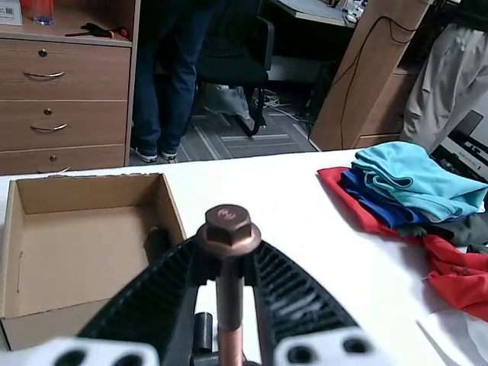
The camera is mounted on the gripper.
To end up at the copper-coloured hex-head bolt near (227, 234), does the cardboard box near (77, 230) have to move farther from the camera or closer to it? closer
To get to the copper-coloured hex-head bolt, must the cardboard box near (77, 230) move right or left in the picture? right
If the fingers spread to 40 mm, is the copper-coloured hex-head bolt narrow enough for them? (yes/no) yes
